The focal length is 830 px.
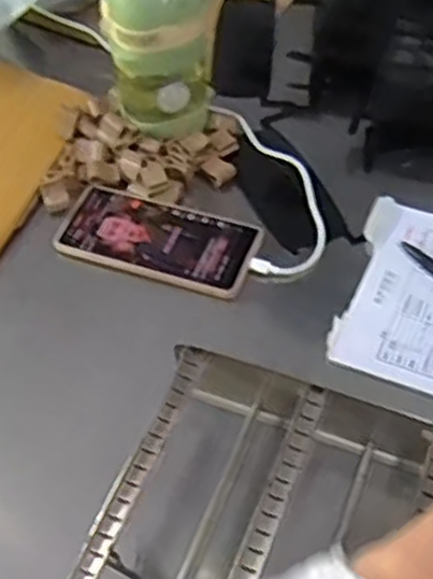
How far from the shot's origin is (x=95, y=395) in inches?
26.39

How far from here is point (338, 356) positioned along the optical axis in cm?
62.0

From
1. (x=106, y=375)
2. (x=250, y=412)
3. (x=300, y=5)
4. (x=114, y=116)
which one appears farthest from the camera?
(x=300, y=5)

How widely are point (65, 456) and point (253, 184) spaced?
0.945 feet

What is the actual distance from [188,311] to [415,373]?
0.202 metres

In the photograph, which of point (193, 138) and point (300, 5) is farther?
point (300, 5)

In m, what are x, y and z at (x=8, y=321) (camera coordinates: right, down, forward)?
(-0.171, 0.026, 0.683)

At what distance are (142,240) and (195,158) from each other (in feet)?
0.334

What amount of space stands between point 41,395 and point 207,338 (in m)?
0.147

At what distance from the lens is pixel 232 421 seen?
1.979 ft

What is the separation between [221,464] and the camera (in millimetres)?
590

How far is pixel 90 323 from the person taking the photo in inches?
27.61

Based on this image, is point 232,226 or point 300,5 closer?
point 232,226

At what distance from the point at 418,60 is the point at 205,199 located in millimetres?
256

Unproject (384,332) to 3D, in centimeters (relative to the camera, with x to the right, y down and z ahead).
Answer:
(12.8, 3.3, 63.7)

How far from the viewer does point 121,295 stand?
0.716 meters

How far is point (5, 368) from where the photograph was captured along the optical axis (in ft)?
2.170

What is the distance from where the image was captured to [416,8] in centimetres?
87.3

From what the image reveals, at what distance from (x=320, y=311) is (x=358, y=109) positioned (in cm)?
25.0

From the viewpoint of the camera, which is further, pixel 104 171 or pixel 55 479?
pixel 104 171

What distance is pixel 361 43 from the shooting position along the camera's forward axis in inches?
34.27

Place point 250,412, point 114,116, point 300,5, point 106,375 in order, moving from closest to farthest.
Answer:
point 250,412
point 106,375
point 114,116
point 300,5

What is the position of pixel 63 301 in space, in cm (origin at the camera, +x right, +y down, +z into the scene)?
(-12.9, 1.1, 70.6)
